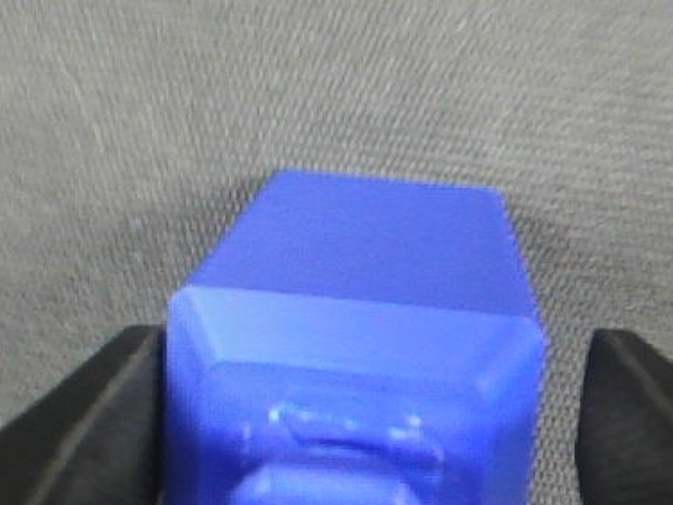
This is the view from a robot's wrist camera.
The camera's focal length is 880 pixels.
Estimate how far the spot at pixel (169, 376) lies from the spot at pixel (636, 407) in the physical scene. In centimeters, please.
5.7 cm
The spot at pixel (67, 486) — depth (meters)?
0.086 m
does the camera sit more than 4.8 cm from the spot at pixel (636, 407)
yep
